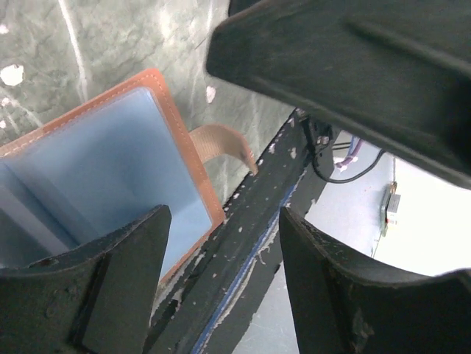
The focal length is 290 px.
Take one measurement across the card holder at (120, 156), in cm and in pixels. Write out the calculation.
True size ≈ 10.2 cm
Opposite edges: (53, 120), (205, 238)
Size in pixels = √((205 - 53)² + (238 - 120)²) = 192 px
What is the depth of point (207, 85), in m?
0.184
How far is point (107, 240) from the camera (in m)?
0.101
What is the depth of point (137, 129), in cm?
12.8
